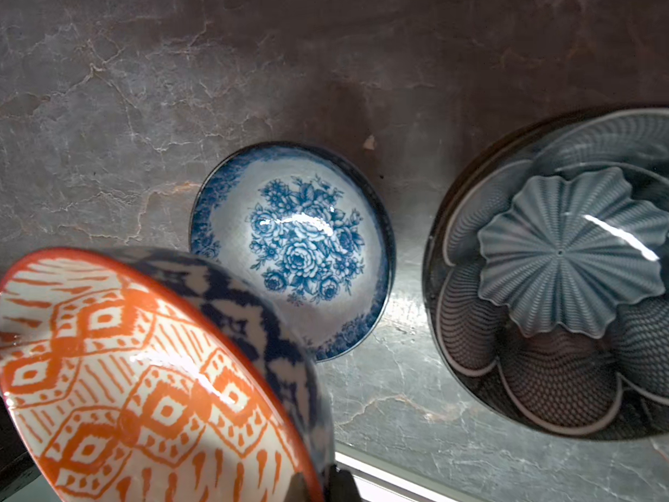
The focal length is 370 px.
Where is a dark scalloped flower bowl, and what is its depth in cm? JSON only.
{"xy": [621, 269], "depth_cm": 15.7}
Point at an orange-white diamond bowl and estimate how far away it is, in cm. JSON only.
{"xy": [153, 406], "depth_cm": 15.1}
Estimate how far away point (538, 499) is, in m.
0.280
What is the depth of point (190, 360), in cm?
14.8
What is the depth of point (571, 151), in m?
0.132
